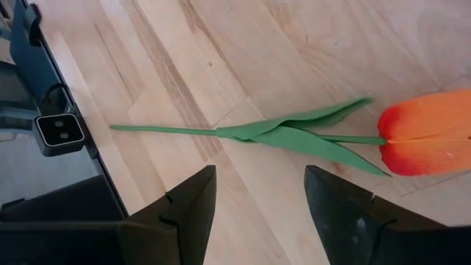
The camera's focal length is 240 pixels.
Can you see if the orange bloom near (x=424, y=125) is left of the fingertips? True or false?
False.
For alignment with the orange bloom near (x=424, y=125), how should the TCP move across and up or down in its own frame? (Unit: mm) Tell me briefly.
You'd move 75 mm to the right and 22 mm up.
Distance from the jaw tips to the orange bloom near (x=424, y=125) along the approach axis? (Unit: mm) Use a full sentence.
In the gripper's forward direction, the gap from the tips to the orange bloom near (x=424, y=125) measures 6 mm.
